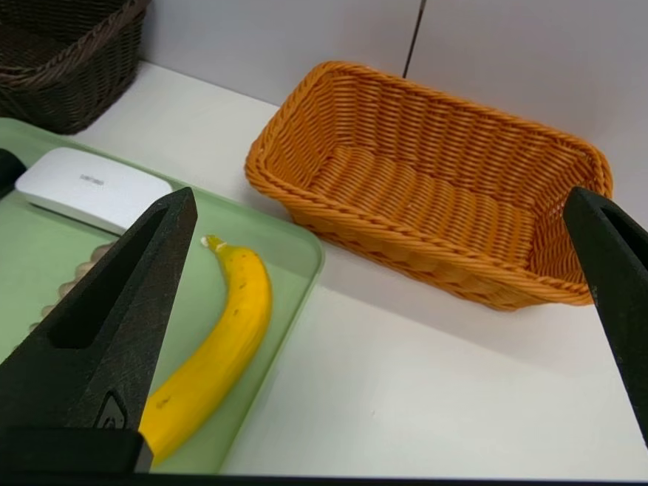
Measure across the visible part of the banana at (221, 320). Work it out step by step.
Real size ≈ 15.3 cm
Edges: (179, 446), (247, 247)
Size in the image = √((247 − 179)² + (446 − 247)²) = 210 px
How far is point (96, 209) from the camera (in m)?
0.40
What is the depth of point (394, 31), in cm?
45.1
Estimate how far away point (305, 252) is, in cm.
43.6
